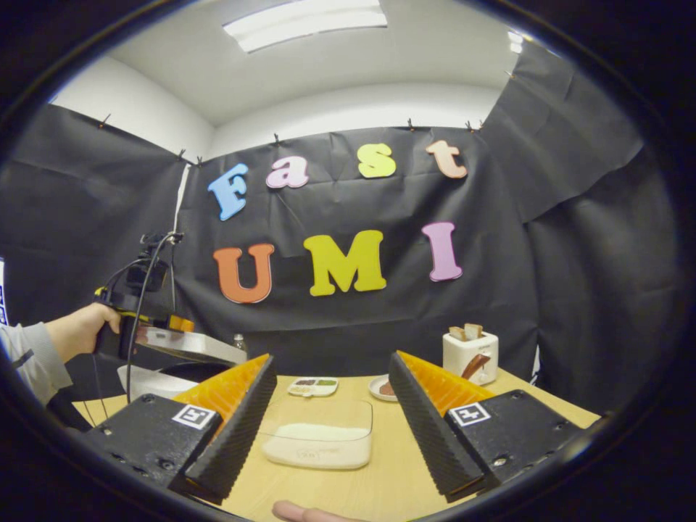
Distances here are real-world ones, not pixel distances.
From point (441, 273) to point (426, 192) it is 45.6 centimetres.
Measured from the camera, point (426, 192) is 108.1 centimetres away.
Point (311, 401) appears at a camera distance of 57.7 centimetres.
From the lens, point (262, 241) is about 107.0 centimetres away.
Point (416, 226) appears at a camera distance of 108.1 centimetres.
